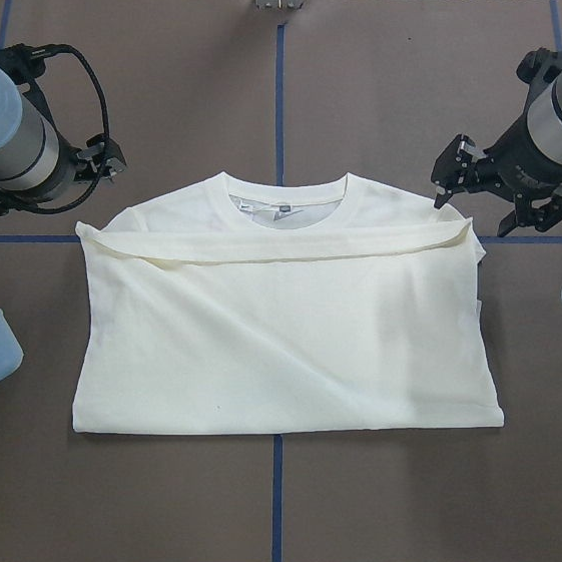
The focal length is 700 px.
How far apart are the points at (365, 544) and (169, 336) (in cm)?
32.4
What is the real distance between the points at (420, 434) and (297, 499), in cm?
16.1
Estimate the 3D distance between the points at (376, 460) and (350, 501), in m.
0.06
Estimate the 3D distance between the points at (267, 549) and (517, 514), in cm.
28.1
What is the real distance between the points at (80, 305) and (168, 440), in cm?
20.5
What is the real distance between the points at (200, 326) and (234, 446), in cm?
14.7
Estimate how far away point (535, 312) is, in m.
0.86
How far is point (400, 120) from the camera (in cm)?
97.1
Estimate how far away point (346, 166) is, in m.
0.94
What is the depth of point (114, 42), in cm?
101.5
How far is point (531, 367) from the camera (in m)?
0.84
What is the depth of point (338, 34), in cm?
102.3
